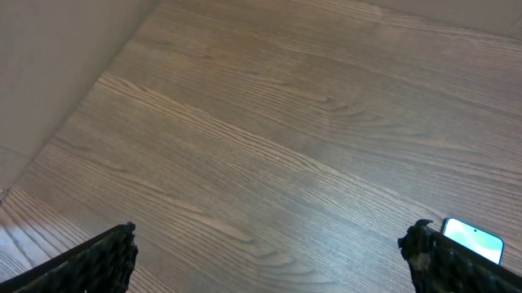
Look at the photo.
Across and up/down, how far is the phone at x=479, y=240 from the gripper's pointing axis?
Right 31 centimetres, then down 22 centimetres.
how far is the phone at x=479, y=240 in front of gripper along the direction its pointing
About 21 centimetres.
